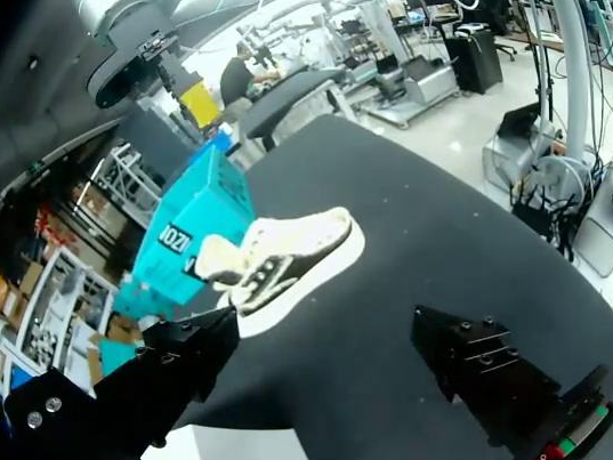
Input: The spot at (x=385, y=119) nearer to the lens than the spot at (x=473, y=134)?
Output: nope
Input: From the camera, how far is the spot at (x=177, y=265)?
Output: 0.48 m
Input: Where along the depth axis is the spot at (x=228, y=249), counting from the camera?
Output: 0.33 m
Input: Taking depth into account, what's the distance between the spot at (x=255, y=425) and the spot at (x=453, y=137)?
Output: 1.79 m
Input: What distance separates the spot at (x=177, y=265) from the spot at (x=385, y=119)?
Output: 1.99 m
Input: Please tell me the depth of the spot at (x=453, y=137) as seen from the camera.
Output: 1.35 m
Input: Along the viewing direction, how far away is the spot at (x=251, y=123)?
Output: 1.47 m
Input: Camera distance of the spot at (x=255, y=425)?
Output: 0.25 m
